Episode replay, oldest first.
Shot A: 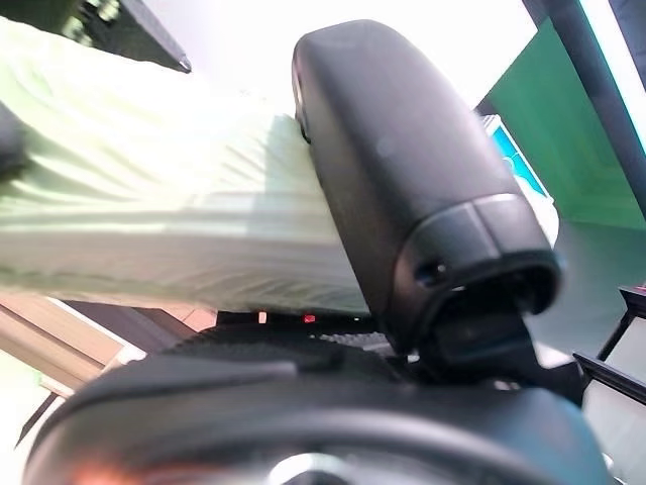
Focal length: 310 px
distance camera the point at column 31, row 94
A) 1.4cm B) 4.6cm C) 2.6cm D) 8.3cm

D

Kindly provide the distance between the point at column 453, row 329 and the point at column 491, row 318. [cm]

0.8cm

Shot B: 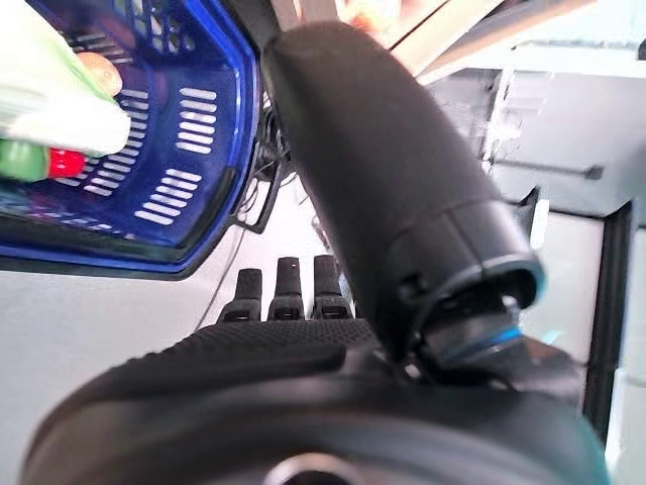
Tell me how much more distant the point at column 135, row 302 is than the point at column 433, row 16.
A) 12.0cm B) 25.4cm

B

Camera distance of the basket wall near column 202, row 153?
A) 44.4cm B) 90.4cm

A

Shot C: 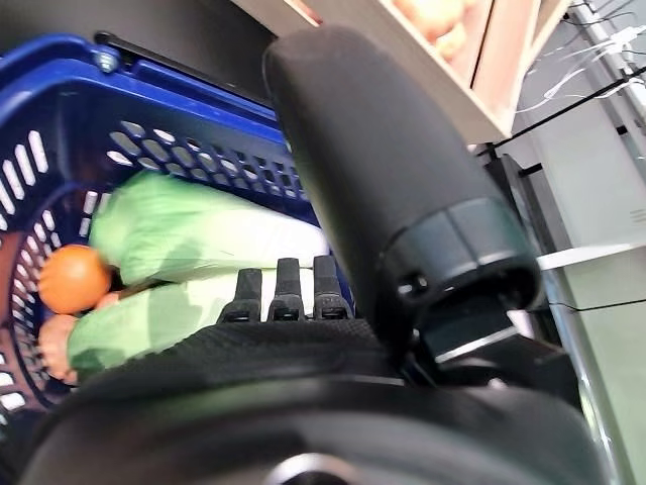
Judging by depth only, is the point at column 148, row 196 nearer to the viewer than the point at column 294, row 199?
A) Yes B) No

A

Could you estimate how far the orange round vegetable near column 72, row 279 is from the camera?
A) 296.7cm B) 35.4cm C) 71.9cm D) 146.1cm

B

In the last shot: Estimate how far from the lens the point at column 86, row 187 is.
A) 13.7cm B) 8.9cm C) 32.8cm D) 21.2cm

C

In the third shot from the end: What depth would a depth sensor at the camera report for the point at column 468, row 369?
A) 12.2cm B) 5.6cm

B

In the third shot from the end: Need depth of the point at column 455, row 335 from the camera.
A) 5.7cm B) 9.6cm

A

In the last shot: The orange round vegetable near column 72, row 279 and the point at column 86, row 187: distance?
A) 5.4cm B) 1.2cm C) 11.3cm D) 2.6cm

C

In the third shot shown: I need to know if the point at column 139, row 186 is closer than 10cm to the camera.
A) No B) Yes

A

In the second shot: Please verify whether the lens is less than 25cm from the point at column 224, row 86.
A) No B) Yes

A

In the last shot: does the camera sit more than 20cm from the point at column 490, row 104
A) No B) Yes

B

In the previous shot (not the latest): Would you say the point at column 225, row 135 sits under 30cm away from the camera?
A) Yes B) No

B

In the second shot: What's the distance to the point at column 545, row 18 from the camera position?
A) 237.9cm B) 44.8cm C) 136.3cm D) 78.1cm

B

